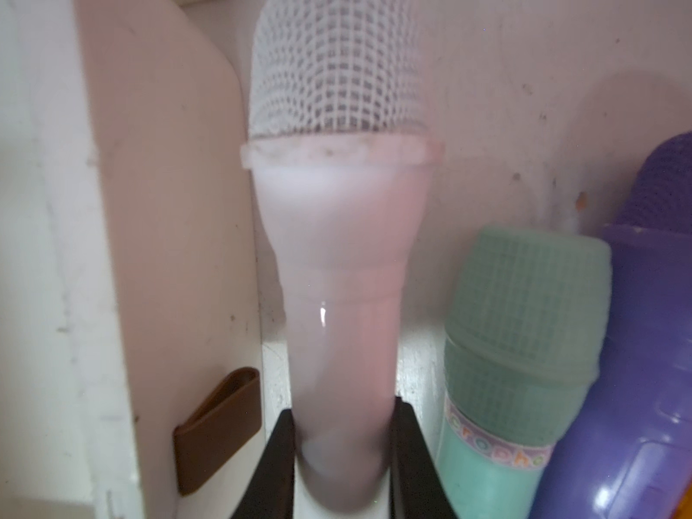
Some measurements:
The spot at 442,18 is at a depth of 11.2 cm.
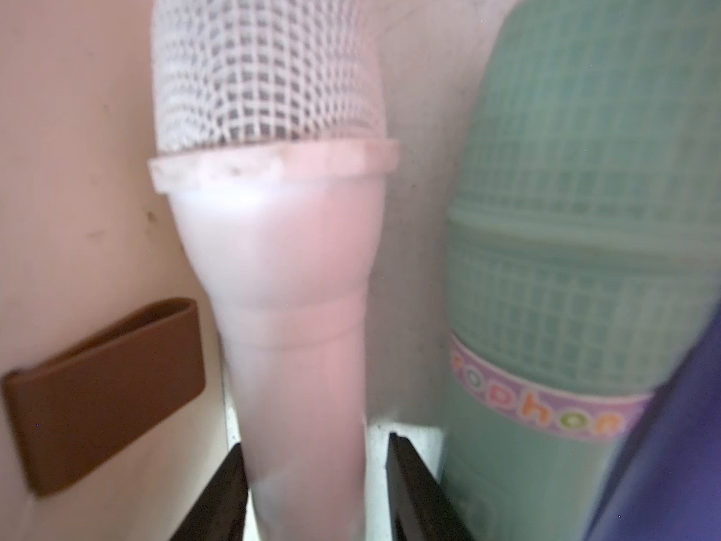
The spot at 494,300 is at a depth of 6.2 cm.
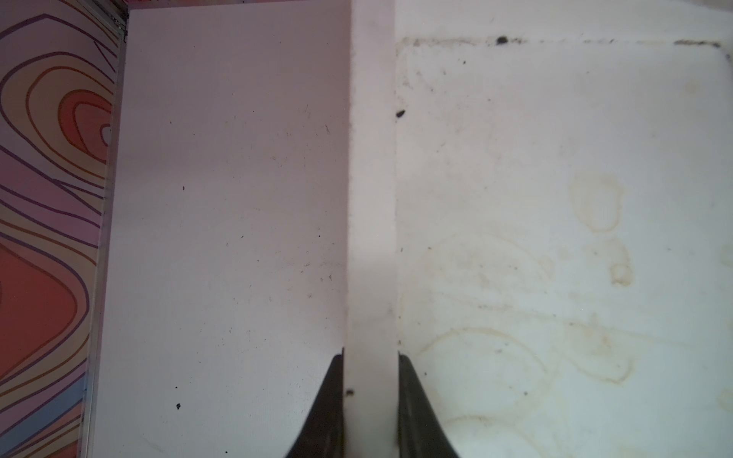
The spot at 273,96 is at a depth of 38.3 cm.
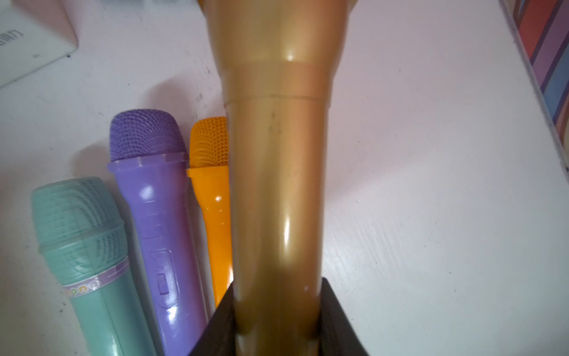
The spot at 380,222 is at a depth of 16.7 cm.
